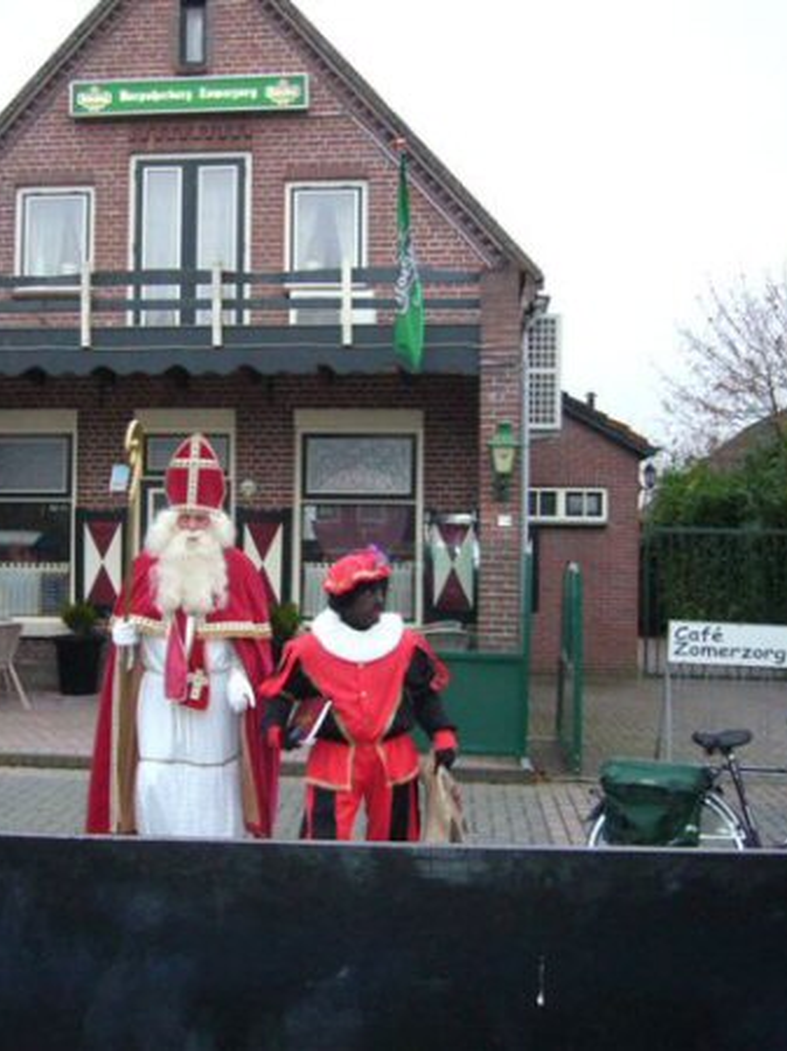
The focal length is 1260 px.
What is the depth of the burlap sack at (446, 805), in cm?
465.6
